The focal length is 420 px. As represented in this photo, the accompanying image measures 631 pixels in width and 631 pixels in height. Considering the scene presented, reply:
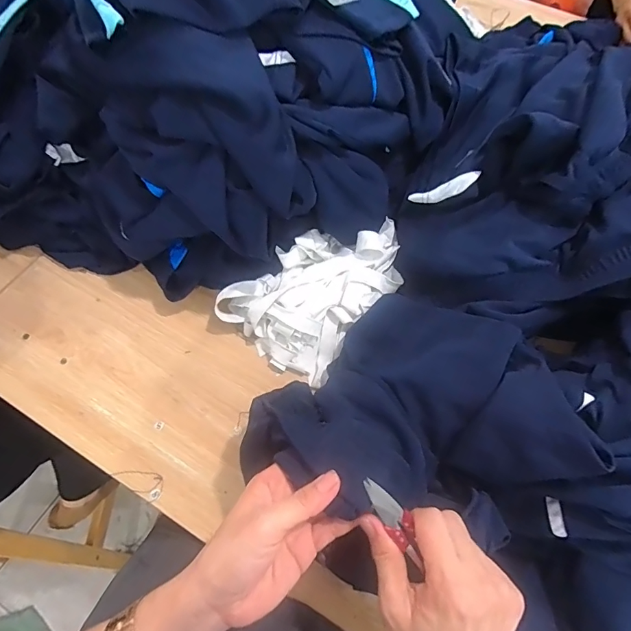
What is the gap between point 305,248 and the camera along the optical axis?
53.7 centimetres

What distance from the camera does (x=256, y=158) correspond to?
16.26 inches

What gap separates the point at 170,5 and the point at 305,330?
35.7 centimetres

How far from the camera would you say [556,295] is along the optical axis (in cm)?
44.7

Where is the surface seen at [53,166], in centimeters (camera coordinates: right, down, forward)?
(-32.7, -18.6, 51.9)

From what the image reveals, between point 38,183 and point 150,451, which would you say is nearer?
point 150,451

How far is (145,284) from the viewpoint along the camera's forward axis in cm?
57.9

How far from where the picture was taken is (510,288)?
0.467 m

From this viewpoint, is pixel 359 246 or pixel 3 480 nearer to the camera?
pixel 359 246

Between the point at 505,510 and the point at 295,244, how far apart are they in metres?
0.374

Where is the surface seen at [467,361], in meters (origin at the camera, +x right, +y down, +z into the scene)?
(0.157, 0.047, 0.429)

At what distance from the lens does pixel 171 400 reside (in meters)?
0.508

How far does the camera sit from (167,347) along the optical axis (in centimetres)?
53.6

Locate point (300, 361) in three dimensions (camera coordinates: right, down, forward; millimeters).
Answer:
(-19, 58, 524)

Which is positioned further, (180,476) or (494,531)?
(180,476)

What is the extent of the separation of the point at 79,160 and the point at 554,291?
0.593 meters

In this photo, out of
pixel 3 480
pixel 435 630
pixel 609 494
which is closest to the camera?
pixel 435 630

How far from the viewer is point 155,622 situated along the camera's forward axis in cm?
25.2

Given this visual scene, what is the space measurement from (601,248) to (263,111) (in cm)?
37.1

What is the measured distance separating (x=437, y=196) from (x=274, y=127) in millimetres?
226

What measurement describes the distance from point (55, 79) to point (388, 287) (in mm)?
440

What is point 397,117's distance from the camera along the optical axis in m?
0.509

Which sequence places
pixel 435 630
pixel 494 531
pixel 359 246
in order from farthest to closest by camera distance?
pixel 359 246 > pixel 494 531 > pixel 435 630
